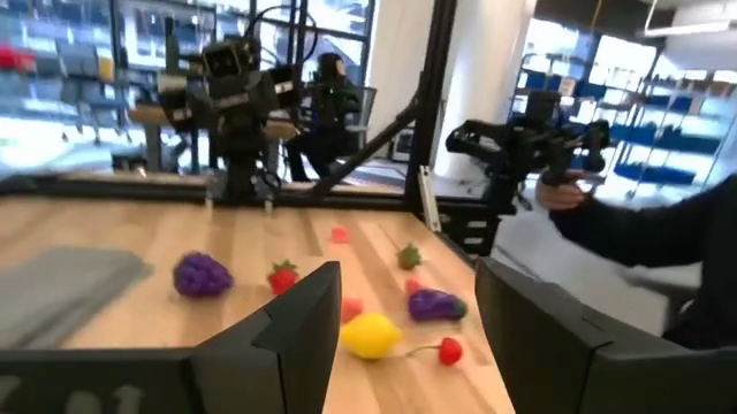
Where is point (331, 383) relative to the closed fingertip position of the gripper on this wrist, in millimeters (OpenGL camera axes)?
(-47, -137, -226)

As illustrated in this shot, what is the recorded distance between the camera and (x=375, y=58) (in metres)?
3.848

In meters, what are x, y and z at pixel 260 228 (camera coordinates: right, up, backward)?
(-0.190, -0.030, -0.638)

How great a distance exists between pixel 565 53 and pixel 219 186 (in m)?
4.327

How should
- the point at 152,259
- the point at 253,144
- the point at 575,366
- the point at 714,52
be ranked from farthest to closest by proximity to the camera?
1. the point at 714,52
2. the point at 253,144
3. the point at 152,259
4. the point at 575,366

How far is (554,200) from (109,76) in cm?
412.4

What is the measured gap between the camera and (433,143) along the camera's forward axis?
2.574ft

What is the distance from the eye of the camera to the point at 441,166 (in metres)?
4.243

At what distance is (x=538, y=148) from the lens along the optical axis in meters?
0.775

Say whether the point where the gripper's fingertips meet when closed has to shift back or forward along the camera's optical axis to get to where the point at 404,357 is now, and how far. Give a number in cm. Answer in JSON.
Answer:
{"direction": "forward", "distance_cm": 27.4}

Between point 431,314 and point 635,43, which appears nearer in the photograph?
point 431,314

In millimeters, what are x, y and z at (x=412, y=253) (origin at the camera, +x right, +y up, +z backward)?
(61, -65, -565)

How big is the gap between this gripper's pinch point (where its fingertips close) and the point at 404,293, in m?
0.405

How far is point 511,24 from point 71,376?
4.507 m

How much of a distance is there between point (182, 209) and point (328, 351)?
66.5cm

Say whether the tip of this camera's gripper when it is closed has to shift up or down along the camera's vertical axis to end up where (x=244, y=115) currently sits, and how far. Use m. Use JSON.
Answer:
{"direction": "up", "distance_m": 0.159}

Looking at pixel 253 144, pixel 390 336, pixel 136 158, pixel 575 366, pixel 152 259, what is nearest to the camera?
pixel 575 366

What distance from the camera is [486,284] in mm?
97

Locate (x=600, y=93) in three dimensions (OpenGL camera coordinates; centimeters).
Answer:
(250.9, 128.7, -406.8)

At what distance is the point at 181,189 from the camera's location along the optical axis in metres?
0.714

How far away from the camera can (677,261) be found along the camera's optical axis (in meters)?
0.691

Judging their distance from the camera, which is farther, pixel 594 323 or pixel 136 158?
pixel 136 158

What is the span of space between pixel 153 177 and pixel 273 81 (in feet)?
1.308

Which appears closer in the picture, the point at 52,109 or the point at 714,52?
the point at 52,109

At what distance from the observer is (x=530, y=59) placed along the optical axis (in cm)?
395.4

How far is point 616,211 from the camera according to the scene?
2.416ft

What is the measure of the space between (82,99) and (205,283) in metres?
4.140
